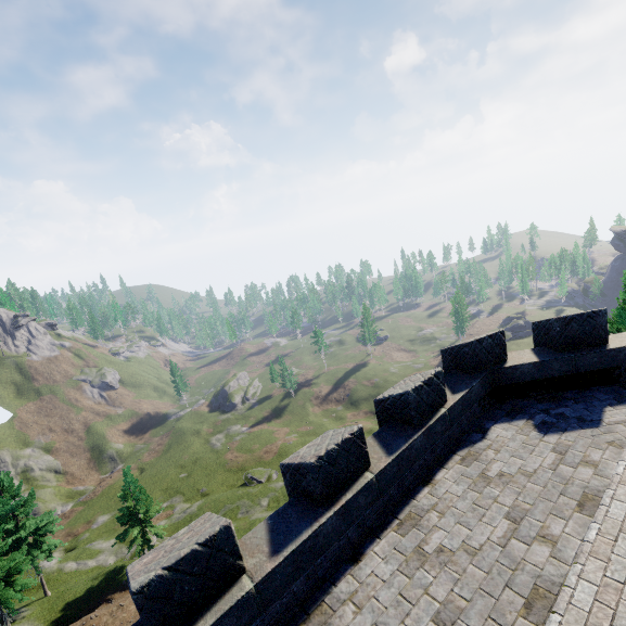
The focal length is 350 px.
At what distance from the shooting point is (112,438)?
247 ft

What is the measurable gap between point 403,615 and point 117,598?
40070 millimetres

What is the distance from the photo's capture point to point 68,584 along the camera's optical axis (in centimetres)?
3670

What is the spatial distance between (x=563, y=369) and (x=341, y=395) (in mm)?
71484

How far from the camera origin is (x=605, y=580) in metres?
3.88

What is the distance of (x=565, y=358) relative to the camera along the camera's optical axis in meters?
9.22

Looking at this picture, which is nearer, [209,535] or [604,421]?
[209,535]

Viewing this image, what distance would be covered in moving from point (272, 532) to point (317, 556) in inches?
32.5

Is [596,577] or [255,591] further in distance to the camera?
[255,591]

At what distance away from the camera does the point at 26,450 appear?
6877cm

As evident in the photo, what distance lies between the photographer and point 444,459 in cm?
799

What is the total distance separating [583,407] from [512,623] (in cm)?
608

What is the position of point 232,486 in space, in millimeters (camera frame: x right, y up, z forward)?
(-12129, -26649, 53021)

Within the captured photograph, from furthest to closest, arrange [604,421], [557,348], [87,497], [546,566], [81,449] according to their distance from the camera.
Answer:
[81,449], [87,497], [557,348], [604,421], [546,566]

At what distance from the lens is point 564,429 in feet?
26.3

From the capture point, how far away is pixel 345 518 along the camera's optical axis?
6.05m

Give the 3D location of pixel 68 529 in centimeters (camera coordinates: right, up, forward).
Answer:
(-3547, -3180, 5148)

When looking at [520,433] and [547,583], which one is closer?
[547,583]

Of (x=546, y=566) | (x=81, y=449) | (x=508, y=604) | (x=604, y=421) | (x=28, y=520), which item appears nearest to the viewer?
(x=508, y=604)

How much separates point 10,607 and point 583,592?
40.6 metres

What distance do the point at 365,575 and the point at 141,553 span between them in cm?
4313

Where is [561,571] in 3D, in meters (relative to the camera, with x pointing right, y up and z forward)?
(3.75, -3.90, 5.02)

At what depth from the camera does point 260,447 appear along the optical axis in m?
62.1
